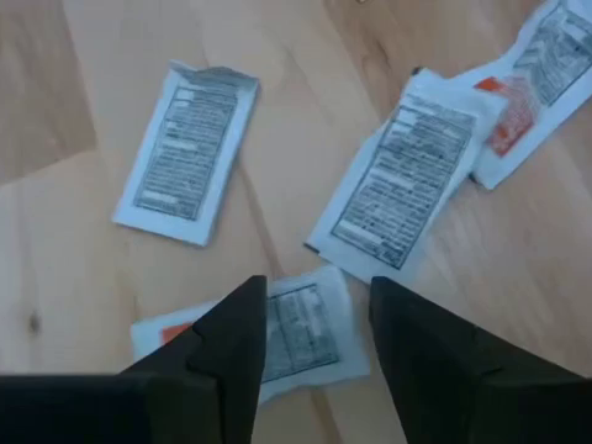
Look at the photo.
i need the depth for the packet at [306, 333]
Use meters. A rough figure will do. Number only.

0.11

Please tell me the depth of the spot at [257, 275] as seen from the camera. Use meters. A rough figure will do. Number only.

0.11

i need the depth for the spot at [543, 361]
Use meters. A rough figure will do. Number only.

0.06

